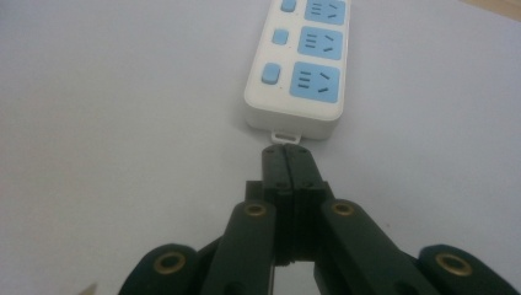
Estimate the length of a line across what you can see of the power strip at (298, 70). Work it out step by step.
Real size ≈ 7.0 cm
Edge pixels: (252, 67), (344, 73)
Size in the image = √((344 − 252)² + (73 − 67)²) = 92 px
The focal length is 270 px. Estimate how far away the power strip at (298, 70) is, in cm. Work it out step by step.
Distance = focal length × real size / size in the image = 270 × 7.0 / 92 = 20.5 cm
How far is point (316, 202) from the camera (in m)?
0.080
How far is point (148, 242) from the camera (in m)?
0.169
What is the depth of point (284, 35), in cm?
22.0
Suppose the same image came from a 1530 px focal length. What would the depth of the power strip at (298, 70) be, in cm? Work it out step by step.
Distance = focal length × real size / size in the image = 1530 × 7.0 / 92 = 116.4 cm
